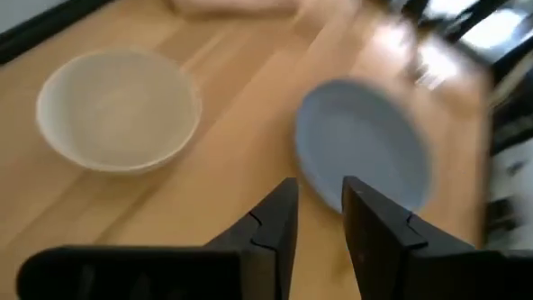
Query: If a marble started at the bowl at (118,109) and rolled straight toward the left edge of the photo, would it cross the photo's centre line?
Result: no
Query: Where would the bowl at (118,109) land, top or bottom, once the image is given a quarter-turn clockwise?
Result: top
